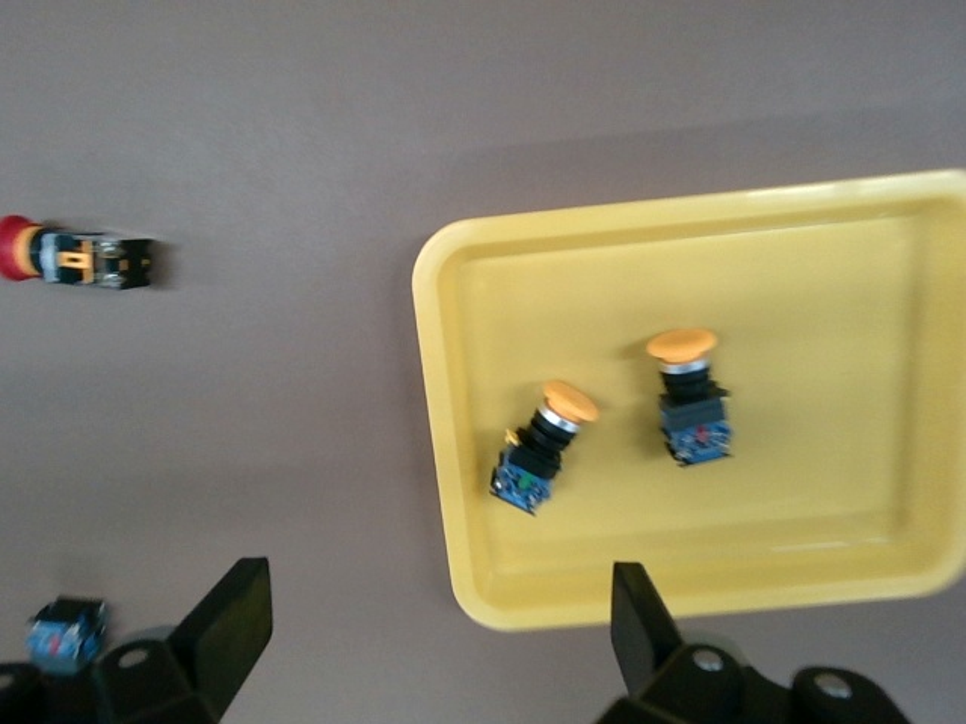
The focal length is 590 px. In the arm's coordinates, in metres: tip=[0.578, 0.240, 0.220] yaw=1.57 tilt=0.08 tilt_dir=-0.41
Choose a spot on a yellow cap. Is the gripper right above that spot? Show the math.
Yellow cap: at (565, 400)
Spot straight below the gripper: (477, 393)
Offset right in the image: about 0.055 m
Offset up in the image: about 0.000 m
Image right, in the arm's axes = (cos(yaw), sin(yaw)) = (cos(1.57), sin(1.57)) = (0.001, 1.000)
Image up, in the arm's axes = (-sin(yaw), cos(yaw)) = (-1.000, 0.001)
Move = offset right * image right + offset up * image up = 0.055 * (0.001, 1.000) + 0.000 * (-1.000, 0.001) = (0.000, 0.055) m
Goal = tip + move = (0.578, 0.240) + (0.000, 0.055) = (0.578, 0.295) m
Distance to move = sqrt(0.000^2 + 0.055^2) = 0.055 m
Lined up (within 0.02 m)? 0.055 >= 0.02, so no
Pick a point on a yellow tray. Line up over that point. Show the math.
Yellow tray: at (826, 285)
Spot straight below the gripper: (477, 393)
Offset right in the image: about 0.217 m
Offset up in the image: about 0.067 m
Image right, in the arm's axes = (cos(yaw), sin(yaw)) = (cos(1.57), sin(1.57)) = (0.001, 1.000)
Image up, in the arm's axes = (-sin(yaw), cos(yaw)) = (-1.000, 0.001)
Move = offset right * image right + offset up * image up = 0.217 * (0.001, 1.000) + 0.067 * (-1.000, 0.001) = (-0.067, 0.217) m
Goal = tip + move = (0.578, 0.240) + (-0.067, 0.217) = (0.511, 0.457) m
Distance to move = sqrt((-0.067)^2 + 0.217^2) = 0.227 m
Lined up before the move (within 0.02 m)? 0.227 >= 0.02, so no
